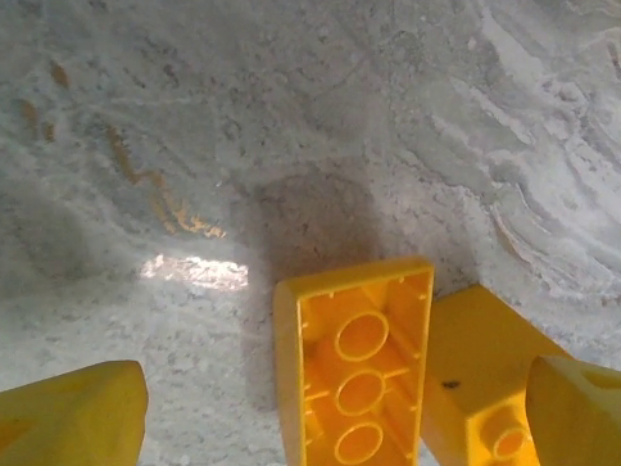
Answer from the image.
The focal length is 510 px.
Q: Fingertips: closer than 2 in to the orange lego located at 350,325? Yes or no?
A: yes
